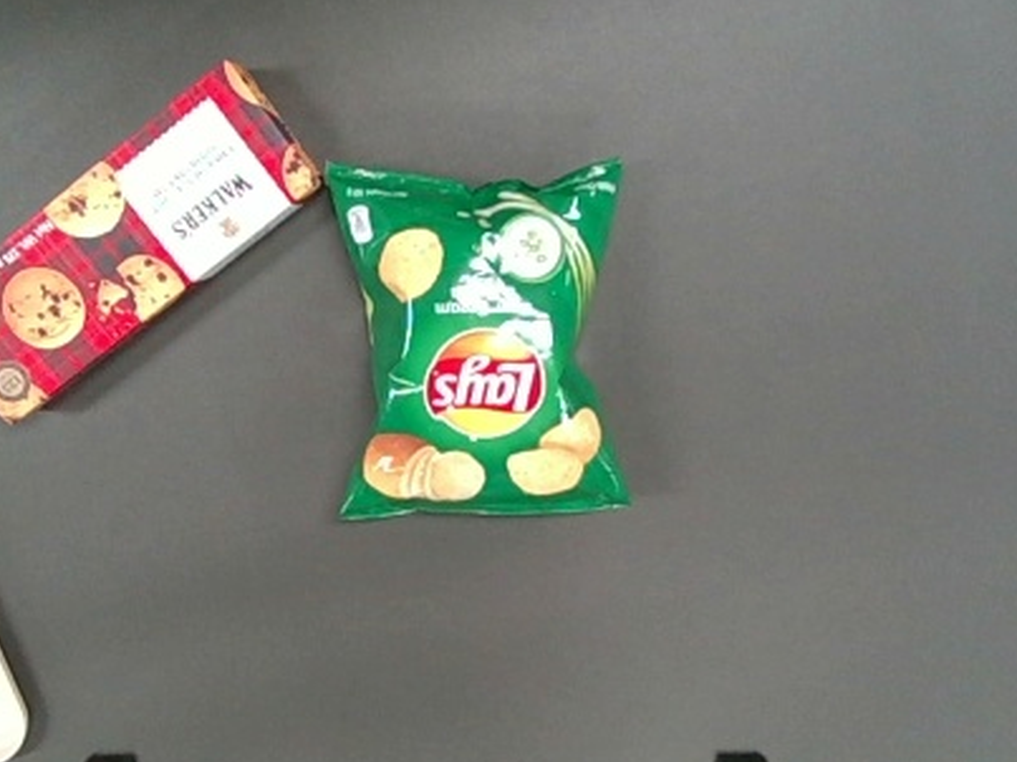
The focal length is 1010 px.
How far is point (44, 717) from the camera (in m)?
0.624
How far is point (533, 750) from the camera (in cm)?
61.6
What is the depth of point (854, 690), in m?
0.604
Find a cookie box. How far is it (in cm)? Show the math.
Position in the image: (218, 170)
Opposite edges: (72, 185), (168, 306)
Span in pixels = sqrt((168 - 72)**2 + (306 - 185)**2) = 154 px
Real span ~ 7.4 cm
Depth = focal length * real span / span in pixels = 1010 * 7.4 / 154 = 48.5 cm
